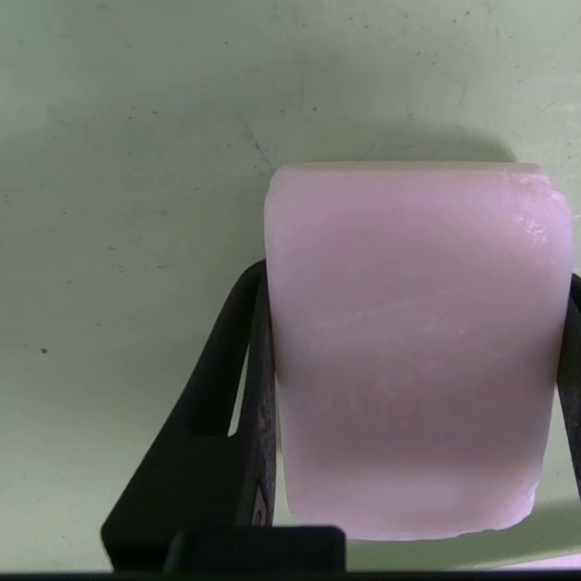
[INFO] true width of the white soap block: 6 cm
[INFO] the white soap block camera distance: 10 cm
